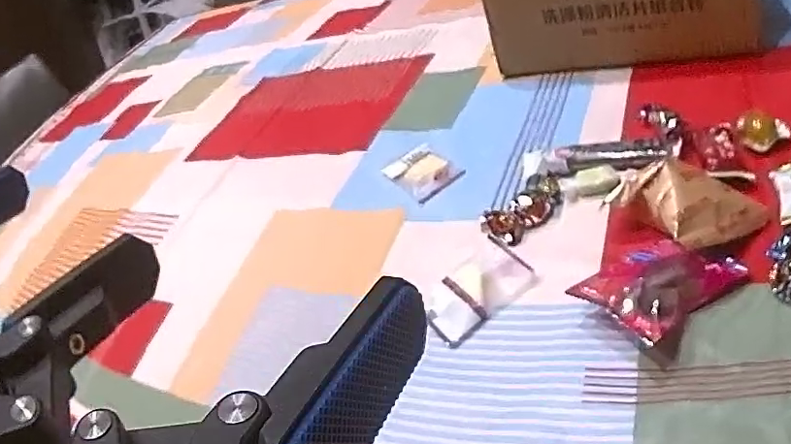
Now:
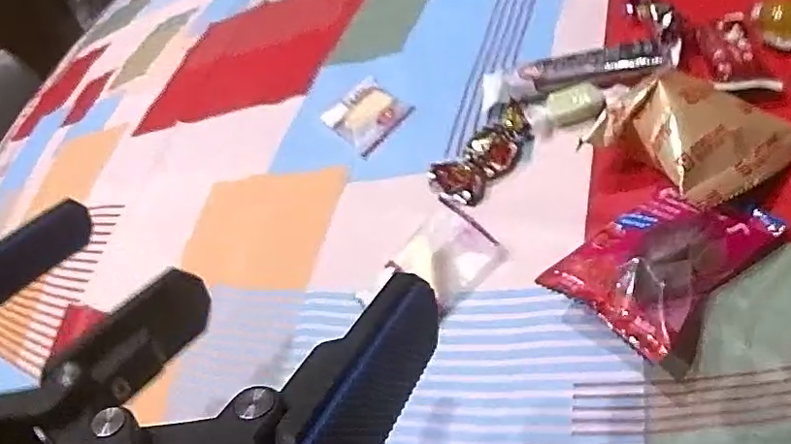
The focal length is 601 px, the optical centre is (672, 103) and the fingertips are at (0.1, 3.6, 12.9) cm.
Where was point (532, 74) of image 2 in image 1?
[565, 154]
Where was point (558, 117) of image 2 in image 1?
[583, 188]
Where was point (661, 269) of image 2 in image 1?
[656, 291]
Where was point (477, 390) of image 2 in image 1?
[507, 371]
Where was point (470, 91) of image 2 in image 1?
[512, 163]
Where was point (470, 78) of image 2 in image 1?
[512, 153]
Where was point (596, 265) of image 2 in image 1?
[609, 283]
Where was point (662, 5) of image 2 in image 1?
[668, 112]
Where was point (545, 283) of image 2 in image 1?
[572, 293]
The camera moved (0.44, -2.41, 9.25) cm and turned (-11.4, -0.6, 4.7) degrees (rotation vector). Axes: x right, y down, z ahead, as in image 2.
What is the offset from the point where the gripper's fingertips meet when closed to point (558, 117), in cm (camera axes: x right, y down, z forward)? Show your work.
Match in image 1: (583, 188)
Lens distortion: small
With the camera's turn undone = (583, 188) rotated by (11.4, 0.6, -4.7) degrees = (593, 75)
Shift in y = 75 - 117 = -42 px
Pixels from centre = 75 - 103 = -28 px
Depth = (focal length * move down - pixels from centre * move ahead) / shift = (601 * (-2.41) - (-28) * 9.25) / (-42) = (-1448.41 - (-259)) / (-42) = -1189.41 / (-42) = 28.3 cm
Right of the camera = (x - centre x) * depth / focal length = (558 - 672) * 28.3 / 601 = -5.4 cm
Down from the camera = (y - centre y) * depth / focal length = (117 - 103) * 28.3 / 601 = 0.7 cm
Offset = (right, down, depth) - fingertips = (-5.4, 0.7, 28.3) - (0.1, 3.6, 12.9) = (-5.5, -2.9, 15.4) cm
Would the fingertips close on that exact spot? no
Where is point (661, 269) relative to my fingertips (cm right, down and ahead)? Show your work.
Match in image 1: (656, 291)
Lens distortion: small
With the camera's turn undone = (656, 291) rotated by (11.4, 0.6, -4.7) degrees = (673, 166)
Shift in y = 166 - 269 = -103 px
Pixels from centre = 166 - 103 = 63 px
Depth = (focal length * move down - pixels from centre * move ahead) / shift = (601 * (-2.41) - 63 * 9.25) / (-103) = (-1448.41 - 582.75) / (-103) = -2031.16 / (-103) = 19.7 cm
Right of the camera ≈ -0.3 cm
Down from the camera ≈ 5.6 cm
Offset = (right, down, depth) - fingertips = (-0.3, 5.6, 19.7) - (0.1, 3.6, 12.9) = (-0.4, 2.0, 6.8) cm
Would the fingertips close on that exact spot? no
